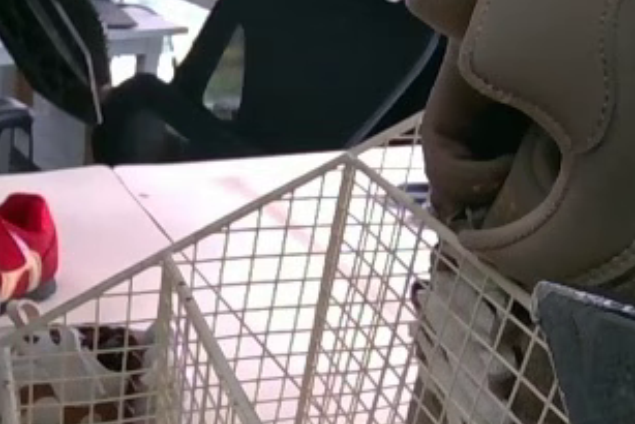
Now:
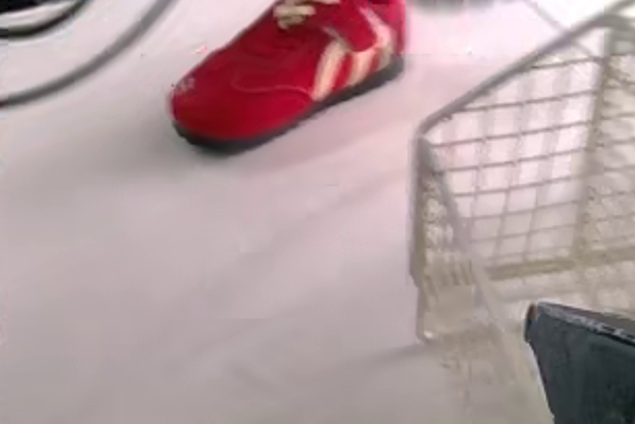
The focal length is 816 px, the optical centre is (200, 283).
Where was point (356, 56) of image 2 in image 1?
[4, 276]
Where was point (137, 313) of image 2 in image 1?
out of view
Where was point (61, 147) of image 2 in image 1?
out of view
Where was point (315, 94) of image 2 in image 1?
out of view
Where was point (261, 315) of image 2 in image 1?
out of view
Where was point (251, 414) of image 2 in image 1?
out of view
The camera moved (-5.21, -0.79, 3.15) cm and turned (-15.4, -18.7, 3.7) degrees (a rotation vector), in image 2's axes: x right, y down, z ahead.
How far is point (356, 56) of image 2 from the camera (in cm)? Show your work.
Same point in image 1: (4, 276)
Lens distortion: small
Corrected for the turn = (4, 276) rotated by (15.4, 18.7, -3.7) degrees = (266, 56)
Shift in x = 266 - 356 = -90 px
Pixels from centre = 266 - 200 = 66 px
Depth = (focal length × move right - pixels from centre × move ahead) / shift = (816 × (-5.21) - 66 × 3.15) / (-90) = (-4251.36 - 207.9) / (-90) = -4459.26 / (-90) = 49.5 cm
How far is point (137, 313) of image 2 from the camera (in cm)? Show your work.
Same point in image 1: out of view, so can't triangulate
Estimated depth ≈ 40.1 cm
